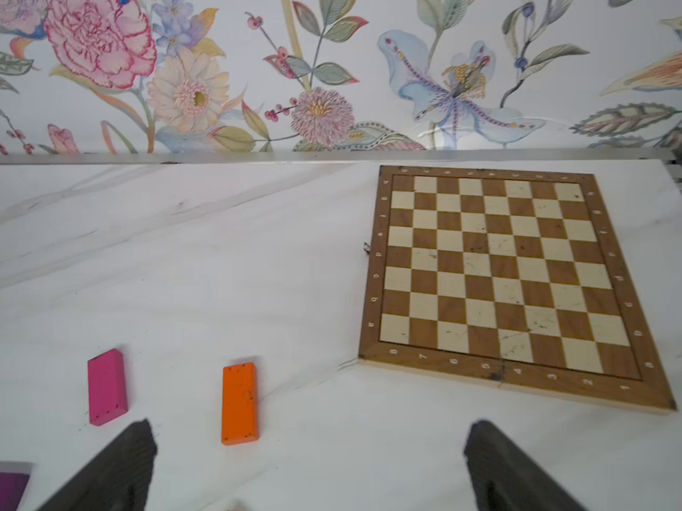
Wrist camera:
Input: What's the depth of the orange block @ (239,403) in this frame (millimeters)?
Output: That's 312 mm.
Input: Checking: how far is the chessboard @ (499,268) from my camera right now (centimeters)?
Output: Close to 37 cm.
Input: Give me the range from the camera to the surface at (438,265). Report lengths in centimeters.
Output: Looks like 38 cm.
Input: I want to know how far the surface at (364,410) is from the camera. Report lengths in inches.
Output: Estimated at 13 in.
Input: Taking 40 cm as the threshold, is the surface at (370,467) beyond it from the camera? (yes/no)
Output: no
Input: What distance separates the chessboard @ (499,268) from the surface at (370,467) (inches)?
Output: Just about 8 in.
